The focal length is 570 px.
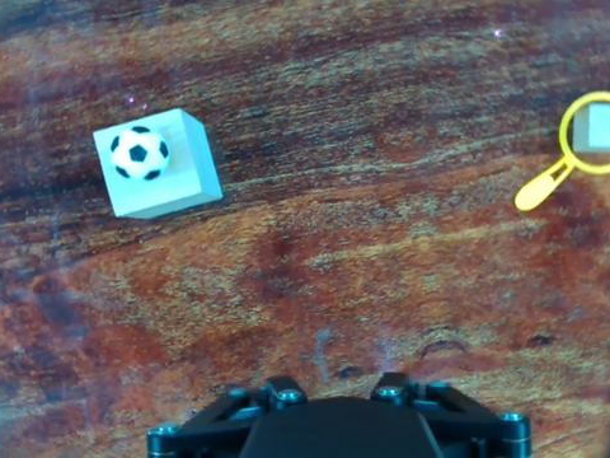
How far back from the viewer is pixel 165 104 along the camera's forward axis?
45.6 centimetres

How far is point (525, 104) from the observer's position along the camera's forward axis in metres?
0.433

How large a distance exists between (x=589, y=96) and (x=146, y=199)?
333mm

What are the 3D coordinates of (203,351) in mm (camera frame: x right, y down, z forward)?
(-79, 96, 455)

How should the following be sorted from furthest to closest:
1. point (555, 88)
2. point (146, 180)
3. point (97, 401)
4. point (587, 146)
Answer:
point (97, 401) > point (555, 88) > point (587, 146) > point (146, 180)

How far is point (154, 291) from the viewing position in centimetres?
45.8

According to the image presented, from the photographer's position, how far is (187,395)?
0.457m

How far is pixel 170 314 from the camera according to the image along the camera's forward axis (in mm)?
457

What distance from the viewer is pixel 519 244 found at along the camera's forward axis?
1.420 feet

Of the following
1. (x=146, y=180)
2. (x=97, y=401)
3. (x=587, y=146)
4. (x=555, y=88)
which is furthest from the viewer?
(x=97, y=401)

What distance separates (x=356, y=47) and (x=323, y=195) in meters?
0.116

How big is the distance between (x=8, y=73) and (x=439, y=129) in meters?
0.338

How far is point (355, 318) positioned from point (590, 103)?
0.244 meters

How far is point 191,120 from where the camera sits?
0.416 m

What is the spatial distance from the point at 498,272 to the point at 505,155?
0.296 feet

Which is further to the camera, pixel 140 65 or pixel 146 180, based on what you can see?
pixel 140 65

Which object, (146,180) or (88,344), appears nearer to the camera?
(146,180)

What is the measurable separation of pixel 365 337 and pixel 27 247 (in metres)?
0.274

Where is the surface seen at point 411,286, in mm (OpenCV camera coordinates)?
(82, 45, 441)

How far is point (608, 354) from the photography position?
0.427 m

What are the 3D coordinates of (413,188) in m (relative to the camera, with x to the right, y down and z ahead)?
(0.084, -0.031, 0.440)

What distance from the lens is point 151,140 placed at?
366 mm
